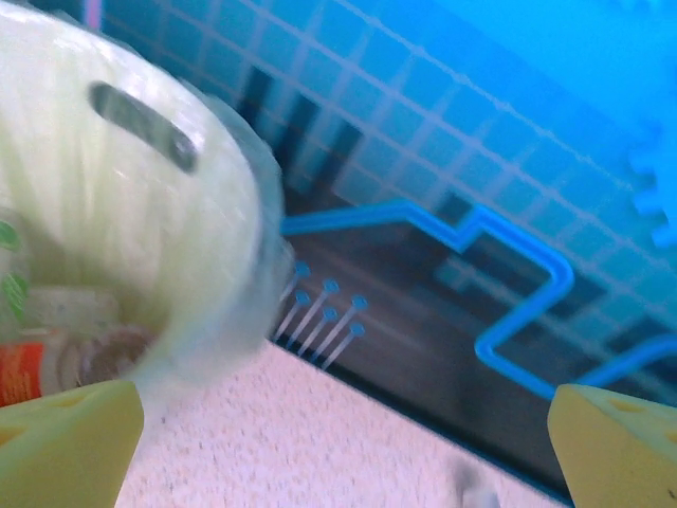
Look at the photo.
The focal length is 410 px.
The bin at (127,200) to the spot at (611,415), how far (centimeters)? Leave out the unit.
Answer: 33.0
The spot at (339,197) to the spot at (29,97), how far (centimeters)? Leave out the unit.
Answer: 24.1
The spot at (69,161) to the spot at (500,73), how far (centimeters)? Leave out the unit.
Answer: 32.1
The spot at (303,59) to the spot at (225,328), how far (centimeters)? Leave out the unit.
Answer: 23.5
